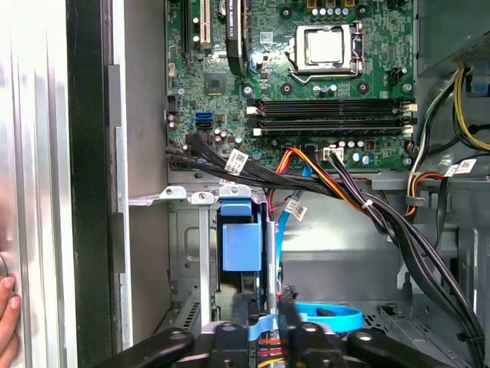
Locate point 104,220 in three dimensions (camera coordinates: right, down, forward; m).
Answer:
(-0.071, 0.018, 0.152)

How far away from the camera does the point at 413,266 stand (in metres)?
0.205

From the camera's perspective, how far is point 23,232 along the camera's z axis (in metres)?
0.335

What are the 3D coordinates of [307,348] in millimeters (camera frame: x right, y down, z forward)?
(20, 52, 96)

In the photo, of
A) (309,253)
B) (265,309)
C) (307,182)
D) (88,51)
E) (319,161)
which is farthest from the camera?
(309,253)

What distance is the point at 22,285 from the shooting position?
338 mm

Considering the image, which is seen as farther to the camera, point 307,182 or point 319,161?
point 319,161

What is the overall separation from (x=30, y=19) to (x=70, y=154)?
28.0cm

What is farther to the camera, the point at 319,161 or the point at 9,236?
the point at 9,236

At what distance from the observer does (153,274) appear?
264 millimetres

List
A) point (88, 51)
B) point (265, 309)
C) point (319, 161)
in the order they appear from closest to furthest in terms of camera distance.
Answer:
point (88, 51) < point (265, 309) < point (319, 161)

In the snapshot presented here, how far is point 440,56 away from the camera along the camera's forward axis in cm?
27.0

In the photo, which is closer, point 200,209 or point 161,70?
point 200,209

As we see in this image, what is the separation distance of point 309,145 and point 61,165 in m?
0.266

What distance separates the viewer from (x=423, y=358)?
3.63 inches

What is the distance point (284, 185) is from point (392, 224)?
9.2 centimetres

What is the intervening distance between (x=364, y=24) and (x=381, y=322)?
292 mm

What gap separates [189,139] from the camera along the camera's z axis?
26.6 centimetres

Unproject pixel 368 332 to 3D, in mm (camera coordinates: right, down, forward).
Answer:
(45, 53, 108)

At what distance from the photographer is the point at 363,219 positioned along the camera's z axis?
0.320 metres

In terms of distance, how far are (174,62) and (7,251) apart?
28.0cm

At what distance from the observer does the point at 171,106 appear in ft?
0.992

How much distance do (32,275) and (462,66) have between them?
0.491 metres
